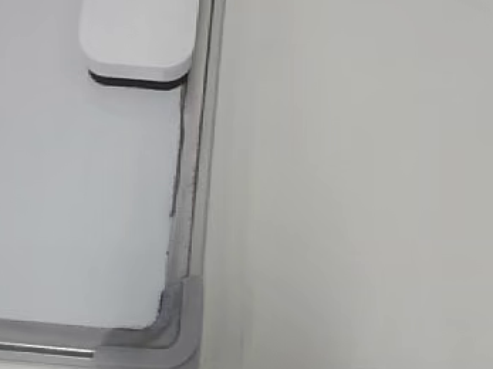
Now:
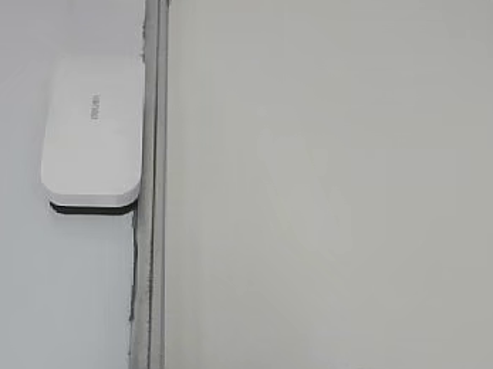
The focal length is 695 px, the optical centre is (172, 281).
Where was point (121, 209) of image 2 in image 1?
[169, 83]
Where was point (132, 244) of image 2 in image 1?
[179, 127]
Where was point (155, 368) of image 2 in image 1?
[195, 272]
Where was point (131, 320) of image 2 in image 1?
[172, 215]
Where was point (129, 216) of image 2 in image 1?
[178, 92]
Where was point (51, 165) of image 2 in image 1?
[92, 26]
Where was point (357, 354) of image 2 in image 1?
[419, 270]
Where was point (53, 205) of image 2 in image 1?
[93, 74]
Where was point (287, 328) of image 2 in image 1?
[344, 235]
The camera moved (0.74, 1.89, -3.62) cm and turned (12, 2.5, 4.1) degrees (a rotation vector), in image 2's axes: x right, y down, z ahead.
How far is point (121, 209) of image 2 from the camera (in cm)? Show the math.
Match in image 1: (169, 83)
Lens distortion: small
Without the rotation = (169, 83) rotated by (-12, -2.5, -4.1) degrees = (131, 235)
Parallax in y = 235 - 209 = 26 px
Pixels from centre = 235 - 281 = -46 px
Depth = (focal length × move down - pixels from centre × move ahead) / parallax = (695 × 1.89 - (-46) × (-3.62)) / 26 = (1313.55 - 166.52) / 26 = 1147.03 / 26 = 44.1 cm
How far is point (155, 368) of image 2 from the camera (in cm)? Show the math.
Match in image 1: (195, 272)
Lens distortion: small
Without the rotation = (195, 272) rotated by (-12, -2.5, -4.1) degrees = (169, 419)
Parallax in y = 419 - 368 = 51 px
Pixels from centre = 419 - 281 = 138 px
Depth = (focal length × move down - pixels from centre × move ahead) / parallax = (695 × 1.89 - 138 × (-3.62)) / 51 = (1313.55 - (-499.56)) / 51 = 1813.11 / 51 = 35.6 cm
